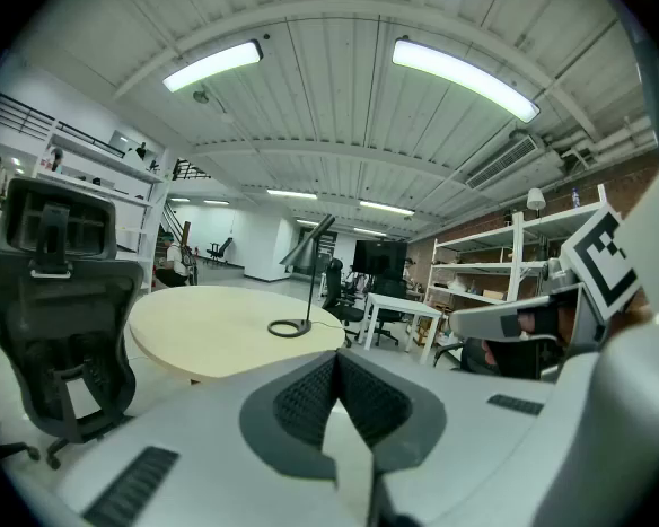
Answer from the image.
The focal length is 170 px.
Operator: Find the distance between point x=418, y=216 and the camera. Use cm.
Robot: 435.8 cm
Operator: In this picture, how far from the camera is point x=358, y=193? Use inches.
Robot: 164.7 in
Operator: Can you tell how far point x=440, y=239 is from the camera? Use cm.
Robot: 439.4 cm
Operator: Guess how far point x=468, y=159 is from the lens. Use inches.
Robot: 67.3 in
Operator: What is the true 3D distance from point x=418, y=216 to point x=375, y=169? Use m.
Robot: 2.156 m
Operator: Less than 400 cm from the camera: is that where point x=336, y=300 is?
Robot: yep
